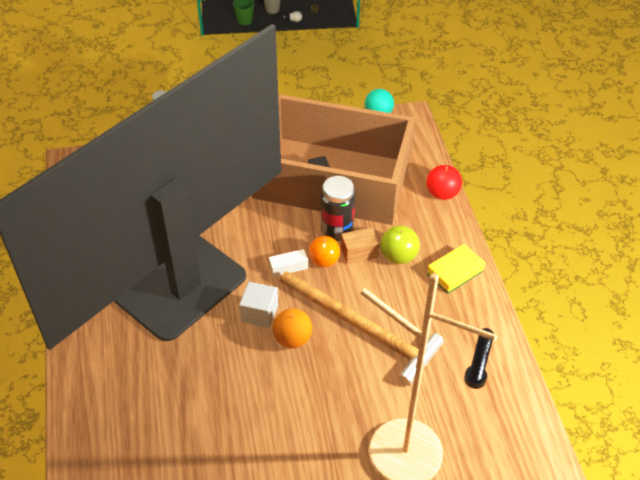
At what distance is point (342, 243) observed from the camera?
174.3 centimetres

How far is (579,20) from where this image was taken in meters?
3.672

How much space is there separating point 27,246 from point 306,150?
0.779m

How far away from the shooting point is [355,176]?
1733mm

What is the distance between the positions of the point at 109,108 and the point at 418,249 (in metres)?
1.926

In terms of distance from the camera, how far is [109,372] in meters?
1.580

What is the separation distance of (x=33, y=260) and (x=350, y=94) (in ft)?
7.120

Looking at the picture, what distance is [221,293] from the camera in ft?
5.522

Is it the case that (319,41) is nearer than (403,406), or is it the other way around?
(403,406)

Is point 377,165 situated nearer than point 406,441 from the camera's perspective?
No

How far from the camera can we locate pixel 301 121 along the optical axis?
1.919 meters

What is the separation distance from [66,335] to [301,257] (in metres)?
0.467

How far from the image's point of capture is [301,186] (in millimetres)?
1793

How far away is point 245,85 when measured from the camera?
4.998ft

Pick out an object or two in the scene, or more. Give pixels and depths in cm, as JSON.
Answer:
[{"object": "bolt", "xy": [479, 362], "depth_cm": 118.9}, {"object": "ball", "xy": [379, 101], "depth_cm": 197.2}]

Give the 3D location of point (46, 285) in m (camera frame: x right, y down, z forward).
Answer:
(-0.431, 0.072, 1.396)

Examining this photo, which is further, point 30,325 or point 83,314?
point 30,325

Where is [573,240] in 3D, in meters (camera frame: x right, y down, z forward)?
(0.826, 0.002, 2.890)
